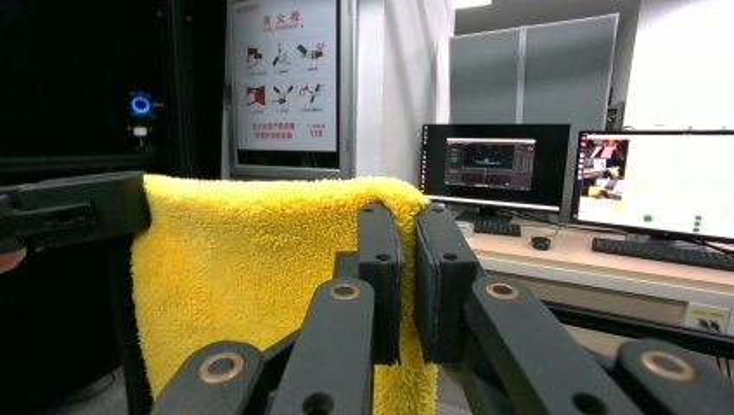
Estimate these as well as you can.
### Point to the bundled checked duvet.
Not in this picture

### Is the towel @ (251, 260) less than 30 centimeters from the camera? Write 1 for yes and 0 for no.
1

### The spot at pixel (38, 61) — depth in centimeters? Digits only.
112

